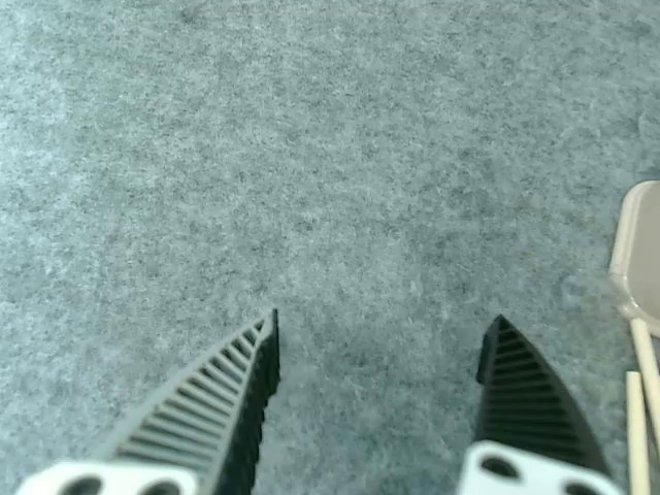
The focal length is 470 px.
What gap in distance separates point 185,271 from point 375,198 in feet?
0.29

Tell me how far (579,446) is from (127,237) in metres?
0.17

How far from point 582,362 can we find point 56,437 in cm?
20.7

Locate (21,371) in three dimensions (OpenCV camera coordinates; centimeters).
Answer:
(-11.2, 4.7, 17.5)

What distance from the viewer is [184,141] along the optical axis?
0.21 m

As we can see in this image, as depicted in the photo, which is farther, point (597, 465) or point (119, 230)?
point (119, 230)

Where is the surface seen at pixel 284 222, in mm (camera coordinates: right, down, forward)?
(-17, -10, 201)

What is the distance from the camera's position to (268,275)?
193 mm

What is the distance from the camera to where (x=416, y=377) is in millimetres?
187

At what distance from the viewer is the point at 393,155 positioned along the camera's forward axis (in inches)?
8.57

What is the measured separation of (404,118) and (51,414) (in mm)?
192

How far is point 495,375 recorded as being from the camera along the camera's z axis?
3.96 inches

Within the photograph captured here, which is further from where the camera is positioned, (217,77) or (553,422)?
(217,77)

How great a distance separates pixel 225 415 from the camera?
9.1cm

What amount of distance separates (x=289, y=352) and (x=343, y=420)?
3.3 cm

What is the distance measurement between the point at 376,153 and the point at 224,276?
0.09m

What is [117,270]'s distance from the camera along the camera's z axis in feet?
0.62

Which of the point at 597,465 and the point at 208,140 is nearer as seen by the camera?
the point at 597,465

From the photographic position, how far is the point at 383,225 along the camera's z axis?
0.675 ft

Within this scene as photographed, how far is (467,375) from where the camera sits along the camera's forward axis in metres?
0.19

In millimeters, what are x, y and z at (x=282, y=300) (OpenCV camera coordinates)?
(-17, 23, 190)
